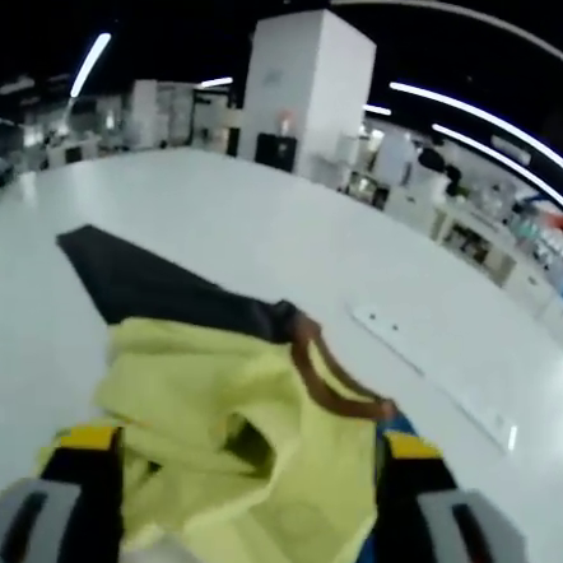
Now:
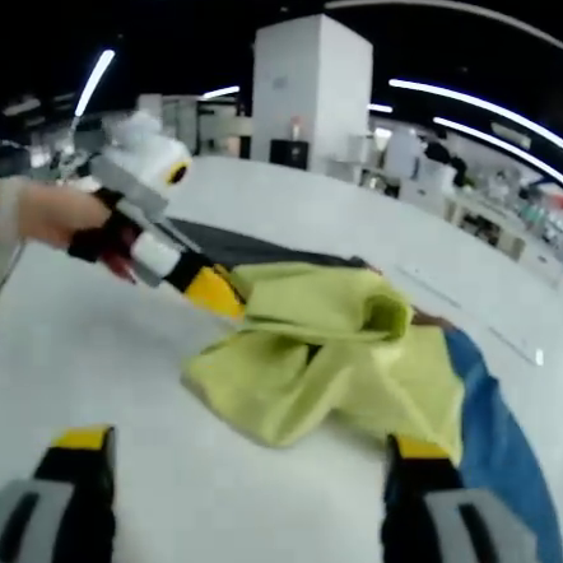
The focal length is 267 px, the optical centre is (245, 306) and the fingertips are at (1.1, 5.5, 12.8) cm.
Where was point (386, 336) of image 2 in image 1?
[251, 473]
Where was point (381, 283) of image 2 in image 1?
[268, 380]
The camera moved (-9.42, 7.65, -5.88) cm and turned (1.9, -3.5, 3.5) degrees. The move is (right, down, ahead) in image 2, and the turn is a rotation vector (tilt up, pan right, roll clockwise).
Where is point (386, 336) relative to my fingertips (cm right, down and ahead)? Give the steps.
Same point in image 1: (251, 473)
Lens distortion: too large to triangulate
Estimated depth ~ 18.7 cm
Right of the camera ~ 11.0 cm
Down from the camera ~ 2.3 cm
Offset = (right, down, depth) - fingertips = (11.0, 2.3, 18.7) - (1.1, 5.5, 12.8) = (9.9, -3.2, 5.9) cm
Would the fingertips close on that exact spot? no
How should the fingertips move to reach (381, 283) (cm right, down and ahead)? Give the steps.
Same point in image 1: (268, 380)
Lens distortion: large, but it mostly cancels out here
Without the rotation = (268, 380) rotated by (-1.9, 3.5, -3.5) degrees = (290, 388)
Parallax in y = 388 - 283 = 105 px
Pixels from centre = 388 - 306 = 82 px
Depth = (focal length * move down - pixels from centre * move ahead) / parallax = (267 * 7.65 - 82 * (-5.88)) / 105 = (2042.55 - (-482.16)) / 105 = 2524.71 / 105 = 24.0 cm
Right of the camera ~ 13.5 cm
Down from the camera ~ -2.3 cm
Offset = (right, down, depth) - fingertips = (13.5, -2.3, 24.0) - (1.1, 5.5, 12.8) = (12.4, -7.8, 11.2) cm
Would the fingertips close on that exact spot? no
